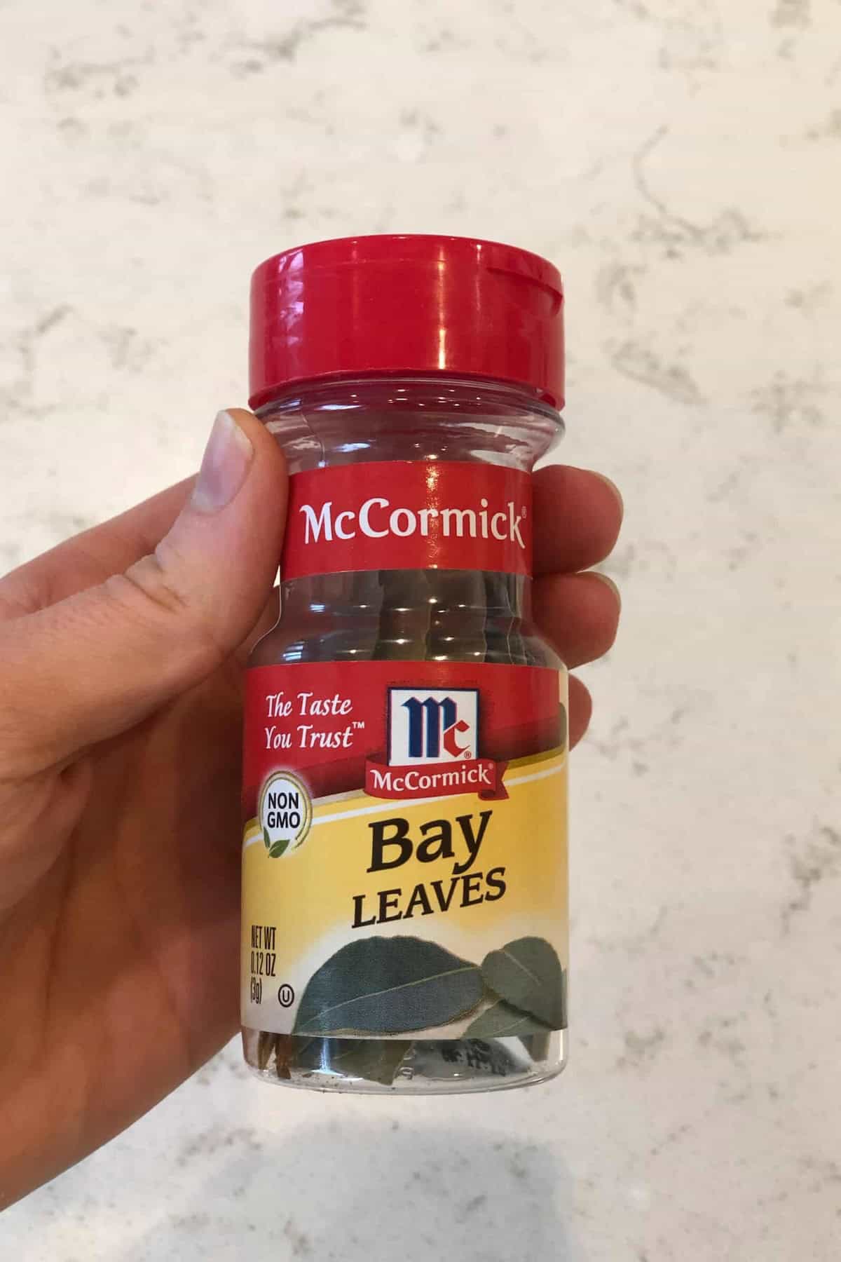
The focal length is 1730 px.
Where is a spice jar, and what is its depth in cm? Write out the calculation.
Pixel: (406, 678)
Endpoints: (406, 236), (406, 1088)
Span in the image = 1088 - 236 = 852 px
Physical span ≈ 10.8 cm
Depth = focal length · physical span / span in the image = 1730 · 10.8 / 852 = 21.9 cm
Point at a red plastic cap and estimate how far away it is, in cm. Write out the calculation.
Pixel: (406, 315)
Endpoints: (252, 312), (563, 315)
Span in the image = √((563 - 252)² + (315 - 312)²) = 311 px
Physical span ≈ 3.9 cm
Depth = focal length · physical span / span in the image = 1730 · 3.9 / 311 = 21.7 cm
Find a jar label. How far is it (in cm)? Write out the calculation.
Pixel: (405, 851)
Endpoints: (402, 662), (405, 1035)
Span in the image = √((405 - 402)² + (1035 - 662)²) = 373 px
Physical span ≈ 4.7 cm
Depth = focal length · physical span / span in the image = 1730 · 4.7 / 373 = 21.8 cm
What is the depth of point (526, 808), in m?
0.220
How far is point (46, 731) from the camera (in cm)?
22.3
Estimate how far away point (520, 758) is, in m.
0.220
